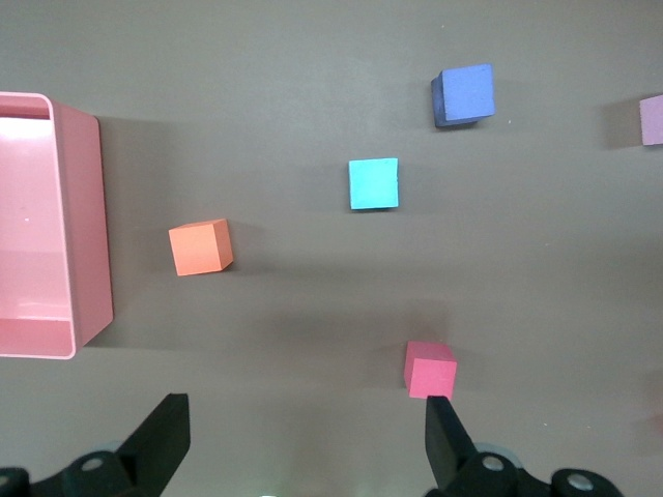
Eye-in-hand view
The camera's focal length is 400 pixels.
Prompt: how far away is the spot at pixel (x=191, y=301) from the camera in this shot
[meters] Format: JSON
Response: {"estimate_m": 0.595}

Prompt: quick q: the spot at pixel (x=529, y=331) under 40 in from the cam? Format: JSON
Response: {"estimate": true}

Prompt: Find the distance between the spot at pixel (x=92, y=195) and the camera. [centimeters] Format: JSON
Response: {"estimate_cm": 53.4}

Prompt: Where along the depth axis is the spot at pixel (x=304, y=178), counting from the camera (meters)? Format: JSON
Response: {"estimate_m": 0.556}

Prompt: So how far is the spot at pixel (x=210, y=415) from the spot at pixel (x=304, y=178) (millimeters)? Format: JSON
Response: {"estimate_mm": 398}

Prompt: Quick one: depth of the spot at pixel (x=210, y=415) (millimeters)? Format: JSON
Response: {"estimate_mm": 630}

